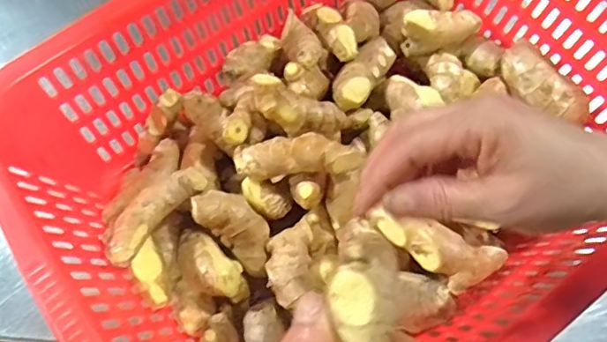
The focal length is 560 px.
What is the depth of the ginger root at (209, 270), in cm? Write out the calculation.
Edge pixels: (181, 234), (248, 296)
Real size: about 6.6 cm
Apparent size = sqrt((248 - 181)^2 + (296 - 234)^2) = 91 px
Depth = focal length * real size / apparent size = 560 * 6.6 / 91 = 40.6 cm
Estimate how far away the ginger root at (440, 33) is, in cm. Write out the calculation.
Edge pixels: (401, 28), (480, 28)
Real size: about 6.5 cm
Apparent size = 480 - 401 = 79 px
Depth = focal length * real size / apparent size = 560 * 6.5 / 79 = 46.1 cm
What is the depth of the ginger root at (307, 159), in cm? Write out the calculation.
Edge pixels: (235, 167), (365, 155)
Real size: about 9.4 cm
Apparent size = sqrt((365 - 235)^2 + (167 - 155)^2) = 131 px
Depth = focal length * real size / apparent size = 560 * 9.4 / 131 = 40.2 cm
